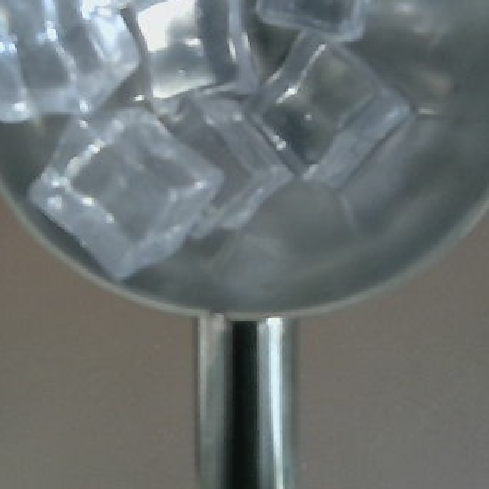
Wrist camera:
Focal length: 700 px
> To drag the scoop seen at [453, 24] away from the cylindrical handle seen at [247, 358], should I pull it rightward in the picture?
yes
> A tray lid slides in from the camera's right side. Which is hidden last: the ice seen at [123, 186] or the cylindrical handle seen at [247, 358]?
the ice
> If I poke the right side of the ice seen at [123, 186], as seen in the image, does it move closer to the scoop seen at [453, 24]?
no
> Scanning the photo from top to bottom, which of the ice seen at [123, 186] or the scoop seen at [453, 24] would you reach last?
the ice
